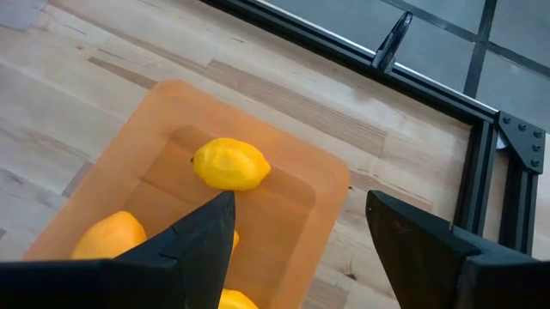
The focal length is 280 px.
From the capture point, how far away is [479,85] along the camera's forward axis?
4.948 ft

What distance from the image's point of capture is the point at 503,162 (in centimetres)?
34.1

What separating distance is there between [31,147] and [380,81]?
389mm

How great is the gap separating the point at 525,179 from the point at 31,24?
0.59 m

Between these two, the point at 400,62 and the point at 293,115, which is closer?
the point at 293,115

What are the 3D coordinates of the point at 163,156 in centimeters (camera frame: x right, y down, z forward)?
(-12.0, 0.2, 28.6)

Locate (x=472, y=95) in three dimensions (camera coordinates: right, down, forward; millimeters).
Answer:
(1023, -318, 1479)

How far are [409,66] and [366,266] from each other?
4.800 feet

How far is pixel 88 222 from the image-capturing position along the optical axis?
25.6cm

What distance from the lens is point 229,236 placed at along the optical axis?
3.70 inches

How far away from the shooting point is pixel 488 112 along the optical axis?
0.34 m

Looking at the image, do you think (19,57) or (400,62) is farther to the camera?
(400,62)

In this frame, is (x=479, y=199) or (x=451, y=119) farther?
(x=451, y=119)

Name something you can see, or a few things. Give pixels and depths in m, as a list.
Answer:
- lemon (230, 166): 0.247 m

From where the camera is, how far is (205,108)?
1.015 feet

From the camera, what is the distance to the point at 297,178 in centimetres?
29.9

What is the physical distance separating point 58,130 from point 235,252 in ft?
0.71

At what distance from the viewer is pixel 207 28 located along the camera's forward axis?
1.128 ft
